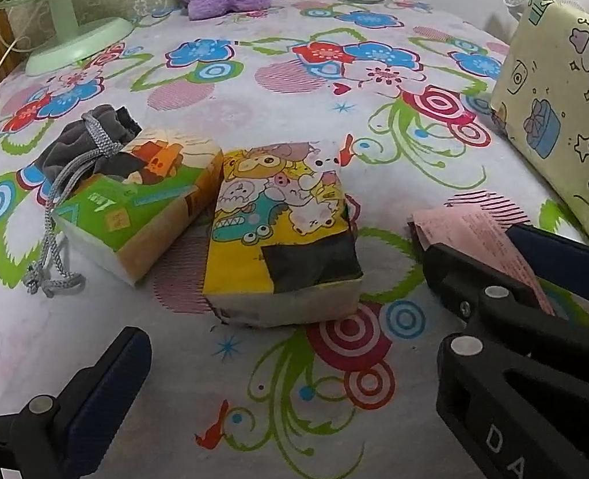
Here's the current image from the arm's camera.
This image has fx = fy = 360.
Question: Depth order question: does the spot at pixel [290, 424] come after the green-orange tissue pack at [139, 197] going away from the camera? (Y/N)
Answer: N

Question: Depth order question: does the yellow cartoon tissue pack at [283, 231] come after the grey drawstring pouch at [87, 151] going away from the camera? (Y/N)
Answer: N

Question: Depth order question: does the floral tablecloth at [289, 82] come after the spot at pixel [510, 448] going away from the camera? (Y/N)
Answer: Y

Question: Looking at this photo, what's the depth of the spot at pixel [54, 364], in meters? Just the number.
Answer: 0.114

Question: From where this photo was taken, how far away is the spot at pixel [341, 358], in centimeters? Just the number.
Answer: 11.8

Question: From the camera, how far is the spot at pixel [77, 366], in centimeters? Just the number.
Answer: 11.4

